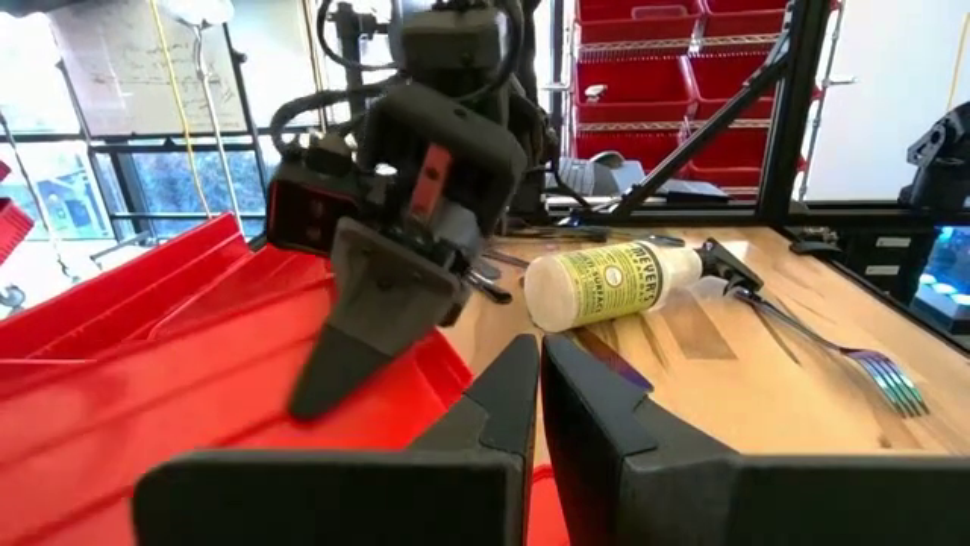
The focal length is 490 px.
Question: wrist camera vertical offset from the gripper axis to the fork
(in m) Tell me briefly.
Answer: Around 0.144 m down, I think.

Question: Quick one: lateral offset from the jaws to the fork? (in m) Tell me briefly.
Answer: Just about 0.292 m to the right.

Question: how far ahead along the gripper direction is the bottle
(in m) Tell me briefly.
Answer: Roughly 0.315 m.

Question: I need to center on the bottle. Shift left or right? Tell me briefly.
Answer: Looks like right.

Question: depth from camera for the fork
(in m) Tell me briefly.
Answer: It's about 0.360 m away.

